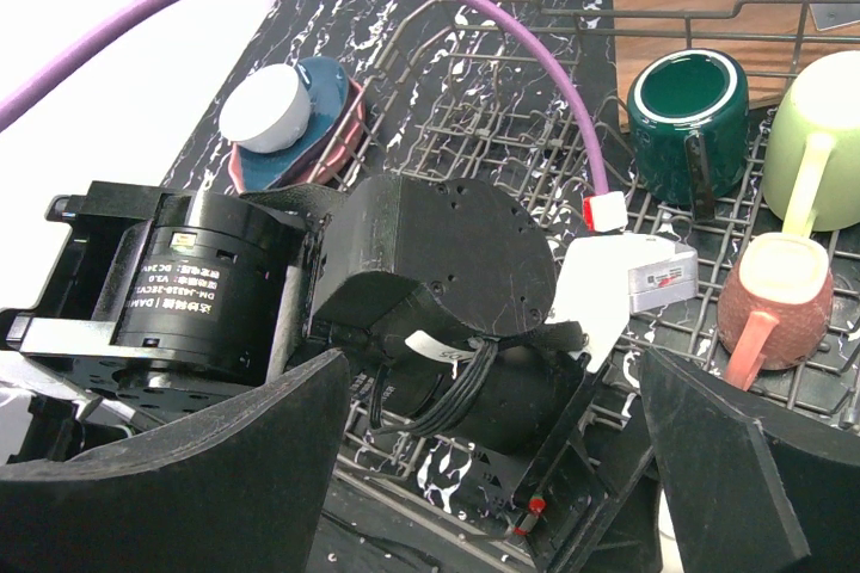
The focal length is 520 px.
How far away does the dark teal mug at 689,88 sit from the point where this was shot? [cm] 36.8 cm
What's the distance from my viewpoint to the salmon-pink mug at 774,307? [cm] 28.5 cm
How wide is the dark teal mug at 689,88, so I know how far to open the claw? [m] 0.082 m
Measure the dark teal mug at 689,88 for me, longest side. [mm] 115 mm
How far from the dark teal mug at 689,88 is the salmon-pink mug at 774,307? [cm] 17.5 cm
